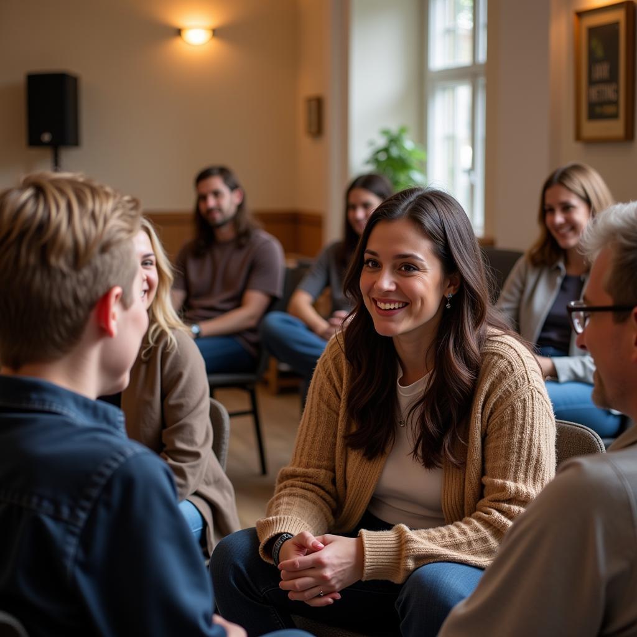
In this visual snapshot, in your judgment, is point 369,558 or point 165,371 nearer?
point 369,558

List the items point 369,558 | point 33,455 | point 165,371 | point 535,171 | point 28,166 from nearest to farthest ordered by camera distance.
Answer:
point 33,455 < point 369,558 < point 165,371 < point 535,171 < point 28,166

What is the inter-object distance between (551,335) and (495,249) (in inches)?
29.8

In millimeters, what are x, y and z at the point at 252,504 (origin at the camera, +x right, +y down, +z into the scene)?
(-277, 783, 3707)

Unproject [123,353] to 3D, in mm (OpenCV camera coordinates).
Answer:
(-235, 42, 1059)

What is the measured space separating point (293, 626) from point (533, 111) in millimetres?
3147

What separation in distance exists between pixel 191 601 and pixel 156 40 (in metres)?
6.50

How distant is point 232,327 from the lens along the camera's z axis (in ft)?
13.6

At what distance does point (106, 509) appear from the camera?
90 cm

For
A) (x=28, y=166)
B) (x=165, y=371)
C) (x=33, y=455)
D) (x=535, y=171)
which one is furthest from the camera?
(x=28, y=166)

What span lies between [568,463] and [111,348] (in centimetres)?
55

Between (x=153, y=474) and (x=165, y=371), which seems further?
(x=165, y=371)

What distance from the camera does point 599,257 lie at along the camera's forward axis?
3.63 ft

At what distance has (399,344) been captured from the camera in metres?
1.85

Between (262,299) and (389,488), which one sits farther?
(262,299)

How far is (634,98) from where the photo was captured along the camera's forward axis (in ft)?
11.7

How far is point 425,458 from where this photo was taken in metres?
1.74

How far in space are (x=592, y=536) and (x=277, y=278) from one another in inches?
134

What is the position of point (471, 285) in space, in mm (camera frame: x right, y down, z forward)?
(311, -66, 1783)

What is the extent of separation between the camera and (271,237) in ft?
14.8

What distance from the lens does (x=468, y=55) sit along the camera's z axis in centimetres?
546

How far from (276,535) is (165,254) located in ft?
2.72

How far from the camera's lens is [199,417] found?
2035 mm
